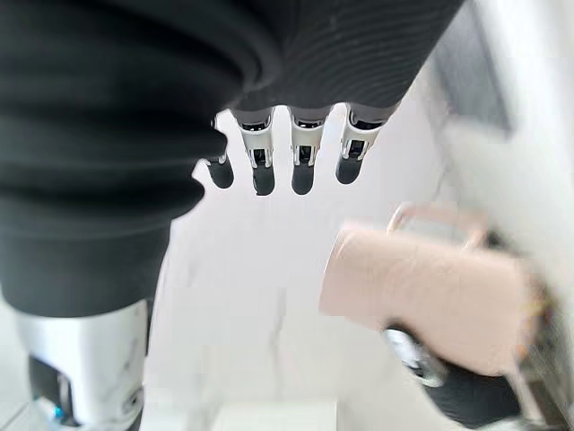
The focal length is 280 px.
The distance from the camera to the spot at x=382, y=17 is 5.6 centimeters.
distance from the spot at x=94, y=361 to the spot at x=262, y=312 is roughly 95.3 centimeters
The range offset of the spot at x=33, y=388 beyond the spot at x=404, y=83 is 2.9 centimeters.
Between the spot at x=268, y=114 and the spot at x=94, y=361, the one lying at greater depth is the spot at x=268, y=114.
